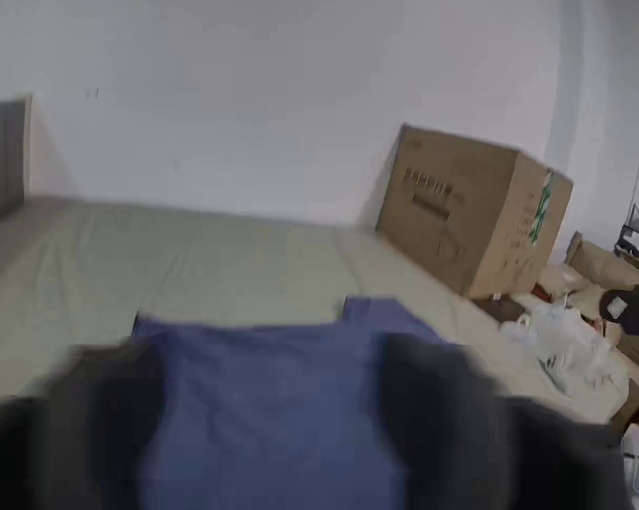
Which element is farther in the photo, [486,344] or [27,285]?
[486,344]

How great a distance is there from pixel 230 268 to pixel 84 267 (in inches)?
14.30

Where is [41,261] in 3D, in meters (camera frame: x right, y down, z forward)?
(-0.629, 0.042, 0.488)

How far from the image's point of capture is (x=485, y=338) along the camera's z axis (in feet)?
2.41

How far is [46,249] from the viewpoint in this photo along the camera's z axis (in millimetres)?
534

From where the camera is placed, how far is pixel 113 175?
0.88 m

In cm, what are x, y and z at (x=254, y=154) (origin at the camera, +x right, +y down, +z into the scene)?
(-23.8, -37.6, 105.8)

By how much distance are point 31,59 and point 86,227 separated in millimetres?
705

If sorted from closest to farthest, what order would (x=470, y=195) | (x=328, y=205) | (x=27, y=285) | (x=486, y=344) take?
(x=27, y=285)
(x=486, y=344)
(x=470, y=195)
(x=328, y=205)

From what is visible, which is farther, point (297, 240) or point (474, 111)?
point (474, 111)

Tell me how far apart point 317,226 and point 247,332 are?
2.564 ft

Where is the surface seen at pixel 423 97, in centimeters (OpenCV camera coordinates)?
(50.2, -69.4, 120.1)

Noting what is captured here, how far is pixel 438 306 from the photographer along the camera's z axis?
84.3 cm

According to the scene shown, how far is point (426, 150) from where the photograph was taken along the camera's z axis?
3.676 ft

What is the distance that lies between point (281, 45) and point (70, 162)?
0.91 metres

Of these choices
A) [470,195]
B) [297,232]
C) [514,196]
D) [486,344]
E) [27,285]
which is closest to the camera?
[27,285]

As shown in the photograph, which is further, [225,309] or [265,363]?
[225,309]

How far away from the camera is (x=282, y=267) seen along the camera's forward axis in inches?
32.72

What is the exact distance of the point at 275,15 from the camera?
0.83 metres

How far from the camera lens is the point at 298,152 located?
3.674ft

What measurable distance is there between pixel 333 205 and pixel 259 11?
2.769 ft

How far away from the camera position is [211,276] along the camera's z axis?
686mm

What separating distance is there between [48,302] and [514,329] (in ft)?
3.73
